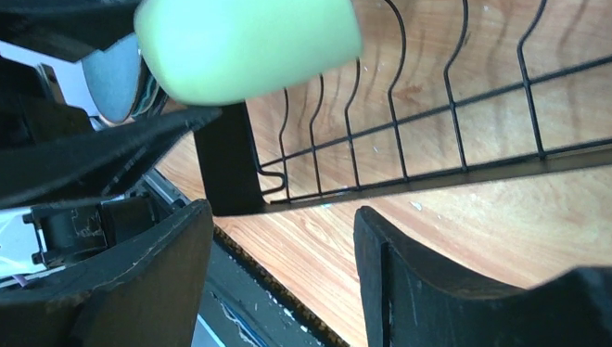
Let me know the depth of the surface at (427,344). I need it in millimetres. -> Approximately 64 mm
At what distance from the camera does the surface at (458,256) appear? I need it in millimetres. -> Approximately 239 mm
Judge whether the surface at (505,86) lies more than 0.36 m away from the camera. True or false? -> False
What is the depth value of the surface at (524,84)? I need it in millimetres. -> Approximately 198 mm
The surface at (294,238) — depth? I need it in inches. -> Approximately 13.7 in
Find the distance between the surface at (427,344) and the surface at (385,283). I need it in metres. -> Approximately 0.030 m
